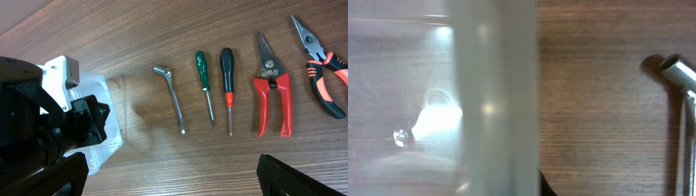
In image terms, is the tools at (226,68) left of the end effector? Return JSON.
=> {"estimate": false}
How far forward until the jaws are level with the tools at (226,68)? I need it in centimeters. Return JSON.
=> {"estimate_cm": 21.5}
